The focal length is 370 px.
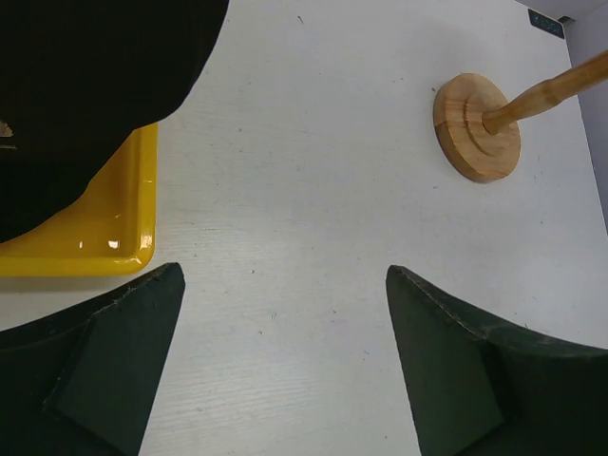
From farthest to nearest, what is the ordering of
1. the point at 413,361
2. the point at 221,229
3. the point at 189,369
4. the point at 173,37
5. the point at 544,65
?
the point at 544,65
the point at 221,229
the point at 189,369
the point at 173,37
the point at 413,361

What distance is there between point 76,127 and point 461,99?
0.477 meters

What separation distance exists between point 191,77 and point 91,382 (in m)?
0.134

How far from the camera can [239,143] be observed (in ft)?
1.191

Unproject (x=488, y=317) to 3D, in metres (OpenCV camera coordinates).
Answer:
(0.048, 0.021, 0.092)

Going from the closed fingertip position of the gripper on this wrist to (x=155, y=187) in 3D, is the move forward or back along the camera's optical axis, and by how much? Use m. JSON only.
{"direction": "forward", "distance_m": 0.113}

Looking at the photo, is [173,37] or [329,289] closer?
[173,37]

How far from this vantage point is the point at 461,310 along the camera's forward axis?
96 millimetres

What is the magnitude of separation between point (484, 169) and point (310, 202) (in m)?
0.264

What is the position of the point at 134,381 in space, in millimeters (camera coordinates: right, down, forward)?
(-48, 44, 109)

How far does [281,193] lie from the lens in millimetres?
374

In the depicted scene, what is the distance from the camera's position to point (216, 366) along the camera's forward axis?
31.7cm

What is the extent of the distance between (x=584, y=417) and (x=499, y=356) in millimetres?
16

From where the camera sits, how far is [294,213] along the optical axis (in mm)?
377

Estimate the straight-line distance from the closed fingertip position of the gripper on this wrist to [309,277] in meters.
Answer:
0.225

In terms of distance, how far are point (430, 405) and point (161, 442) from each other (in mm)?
263

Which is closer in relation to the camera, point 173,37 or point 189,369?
point 173,37

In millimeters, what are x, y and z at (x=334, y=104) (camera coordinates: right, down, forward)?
(43, -144, 424)

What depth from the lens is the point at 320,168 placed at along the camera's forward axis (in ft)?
1.314

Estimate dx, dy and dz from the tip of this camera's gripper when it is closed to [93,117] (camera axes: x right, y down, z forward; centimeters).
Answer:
(-8.2, -6.6, 0.9)

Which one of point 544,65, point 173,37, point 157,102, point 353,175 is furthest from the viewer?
point 544,65

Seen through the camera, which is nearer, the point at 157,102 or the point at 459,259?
the point at 157,102

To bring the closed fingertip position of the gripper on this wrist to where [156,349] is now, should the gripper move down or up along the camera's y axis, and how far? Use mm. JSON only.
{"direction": "down", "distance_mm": 23}

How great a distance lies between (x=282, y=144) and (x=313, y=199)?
6.4 centimetres

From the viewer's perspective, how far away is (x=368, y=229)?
0.415 meters

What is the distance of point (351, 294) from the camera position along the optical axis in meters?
0.392

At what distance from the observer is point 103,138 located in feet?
0.580
